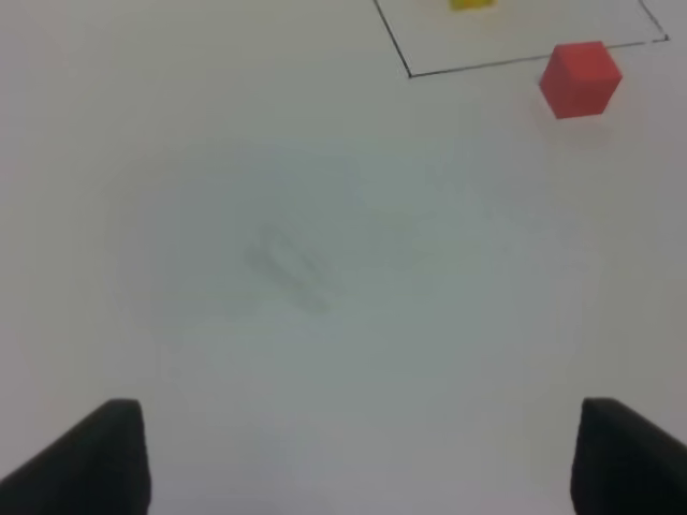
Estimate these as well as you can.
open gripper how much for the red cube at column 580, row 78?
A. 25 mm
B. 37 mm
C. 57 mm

C

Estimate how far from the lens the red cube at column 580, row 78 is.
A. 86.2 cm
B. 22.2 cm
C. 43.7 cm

C

